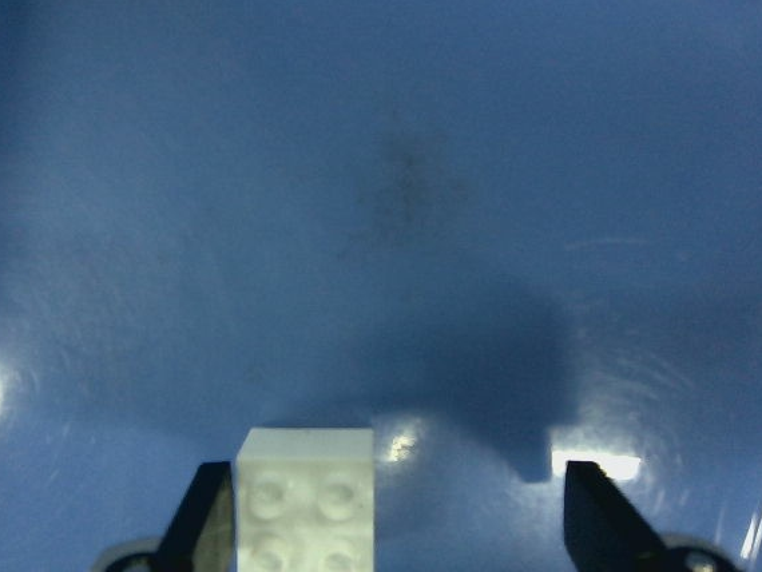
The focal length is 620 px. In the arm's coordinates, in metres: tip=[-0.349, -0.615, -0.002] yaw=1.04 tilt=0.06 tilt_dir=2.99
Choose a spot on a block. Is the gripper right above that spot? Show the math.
Block: pixel (304, 495)
Spot straight below the gripper: (400, 463)
Offset right in the picture ≈ -0.024 m
Offset up in the picture ≈ 0.000 m
Picture right, in the arm's axes = (cos(yaw), sin(yaw)) = (cos(1.04), sin(1.04)) = (0.506, 0.862)
Picture up, in the arm's axes = (-sin(yaw), cos(yaw)) = (-0.862, 0.506)
Move = offset right × picture right + offset up × picture up = -0.024 × (0.506, 0.862) + 0.000 × (-0.862, 0.506) = (-0.012, -0.021) m
New position = tip + move = (-0.349, -0.615) + (-0.012, -0.021) = (-0.361, -0.636) m
Distance to move = √((-0.012)² + (-0.021)²) = 0.024 m
Lined up (within 0.02 m)? 0.024 ≥ 0.02, so no
